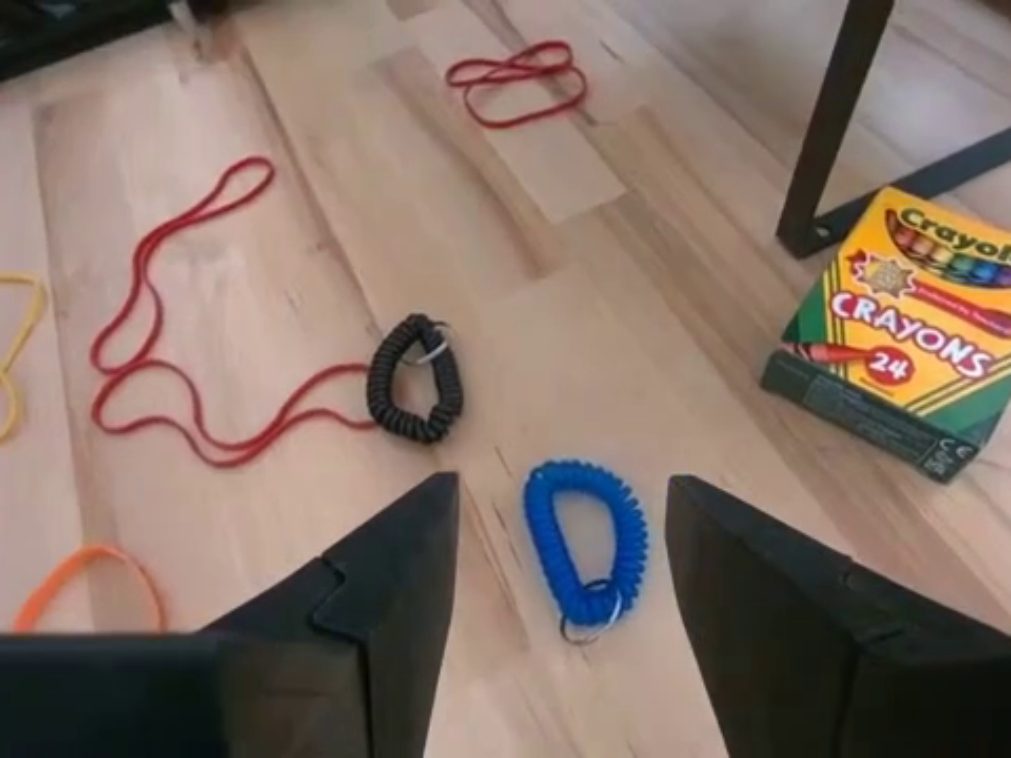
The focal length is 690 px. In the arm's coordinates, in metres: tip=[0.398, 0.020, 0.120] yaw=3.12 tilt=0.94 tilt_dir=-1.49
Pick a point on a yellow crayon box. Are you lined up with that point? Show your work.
Yellow crayon box: pixel (921, 327)
Where the gripper would land if lowered straight down: (600, 660)
Offset right in the picture ≈ 0.120 m
Offset up in the picture ≈ 0.102 m
Picture right, in the arm's axes = (cos(yaw), sin(yaw)) = (cos(3.12), sin(3.12)) = (-1.000, 0.022)
Picture up, in the arm's axes = (-sin(yaw), cos(yaw)) = (-0.022, -1.000)
Move = offset right × picture right + offset up × picture up = 0.120 × (-1.000, 0.022) + 0.102 × (-0.022, -1.000) = (-0.122, -0.099) m
Goal = tip + move = (0.398, 0.020) + (-0.122, -0.099) = (0.276, -0.079) m
Length of the move = √((-0.122)² + (-0.099)²) = 0.157 m
Lined up (within 0.02 m)? 0.157 ≥ 0.02, so no
